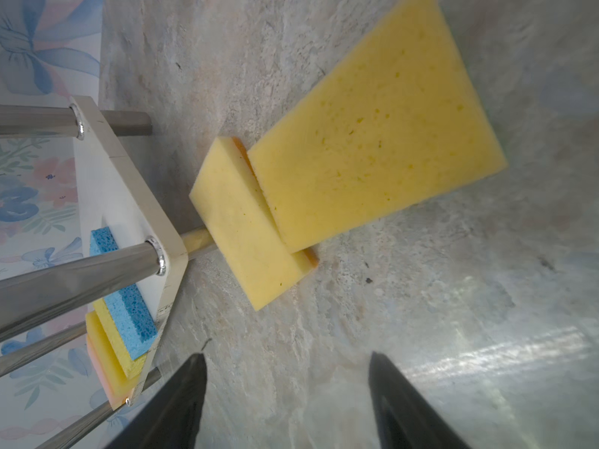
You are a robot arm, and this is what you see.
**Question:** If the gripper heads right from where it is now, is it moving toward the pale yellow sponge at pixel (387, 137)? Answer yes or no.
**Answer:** yes

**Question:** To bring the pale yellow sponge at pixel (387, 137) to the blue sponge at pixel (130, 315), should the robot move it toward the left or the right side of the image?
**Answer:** left

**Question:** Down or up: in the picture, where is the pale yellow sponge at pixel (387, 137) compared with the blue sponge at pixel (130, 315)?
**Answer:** up

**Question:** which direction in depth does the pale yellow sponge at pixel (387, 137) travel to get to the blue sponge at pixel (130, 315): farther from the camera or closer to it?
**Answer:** farther

